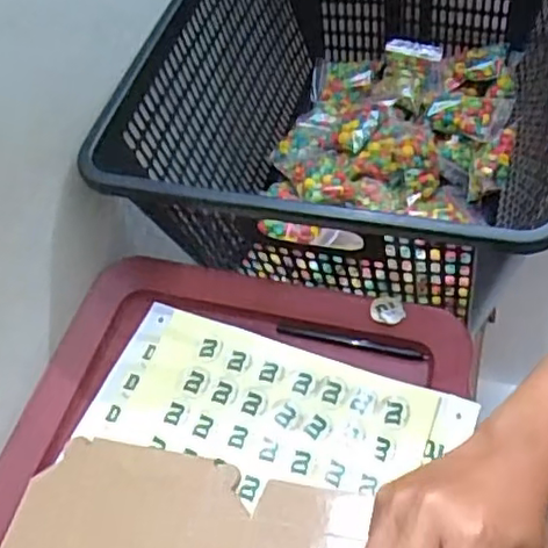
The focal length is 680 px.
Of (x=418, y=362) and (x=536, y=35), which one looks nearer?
(x=418, y=362)

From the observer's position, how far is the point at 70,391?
0.654 metres

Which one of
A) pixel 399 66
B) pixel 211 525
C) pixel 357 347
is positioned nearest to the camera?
pixel 211 525

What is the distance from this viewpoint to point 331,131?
3.120 ft

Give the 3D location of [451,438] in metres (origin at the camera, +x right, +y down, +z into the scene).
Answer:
(0.145, 0.131, 0.563)

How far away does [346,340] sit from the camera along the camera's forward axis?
63.7 centimetres

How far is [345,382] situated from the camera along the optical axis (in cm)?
60.8

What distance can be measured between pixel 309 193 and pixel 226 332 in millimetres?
278

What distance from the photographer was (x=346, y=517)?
0.555 m

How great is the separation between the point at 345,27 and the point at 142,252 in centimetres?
51.1

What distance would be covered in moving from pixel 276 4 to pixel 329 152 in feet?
0.752

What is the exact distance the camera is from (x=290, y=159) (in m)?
0.927

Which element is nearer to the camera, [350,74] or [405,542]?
[405,542]

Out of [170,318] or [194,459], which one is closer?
[194,459]

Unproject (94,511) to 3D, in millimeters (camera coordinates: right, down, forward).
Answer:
(-138, 183, 598)

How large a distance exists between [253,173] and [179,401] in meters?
0.378

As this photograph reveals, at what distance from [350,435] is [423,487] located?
0.284m

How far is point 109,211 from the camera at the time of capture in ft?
2.351

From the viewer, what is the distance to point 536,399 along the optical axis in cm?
34.1

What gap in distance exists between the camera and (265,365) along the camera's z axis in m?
0.634

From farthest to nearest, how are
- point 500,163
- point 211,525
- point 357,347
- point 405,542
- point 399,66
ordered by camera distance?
1. point 399,66
2. point 500,163
3. point 357,347
4. point 211,525
5. point 405,542

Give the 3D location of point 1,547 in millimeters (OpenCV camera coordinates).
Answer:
(-207, 207, 602)

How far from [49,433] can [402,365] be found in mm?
309
